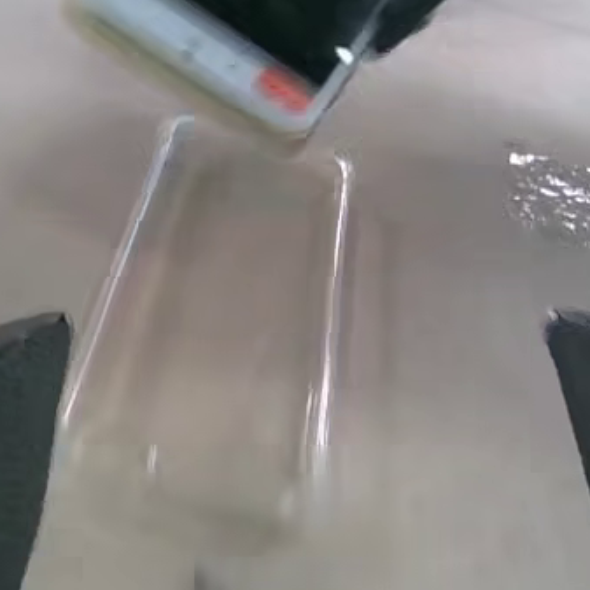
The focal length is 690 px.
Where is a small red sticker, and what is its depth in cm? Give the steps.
Position in the image: (279, 86)
Edges: (261, 75), (307, 104)
Size in pixels = sqrt((307 - 261)^2 + (104 - 75)^2) = 54 px
True size ≈ 1.3 cm
Distance from the camera = focal length * true size / size in pixels = 690 * 1.3 / 54 = 16.6 cm
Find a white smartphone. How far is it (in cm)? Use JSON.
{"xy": [221, 11], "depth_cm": 17.1}
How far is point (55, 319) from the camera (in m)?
0.096
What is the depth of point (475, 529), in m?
0.151
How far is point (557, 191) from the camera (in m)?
0.241
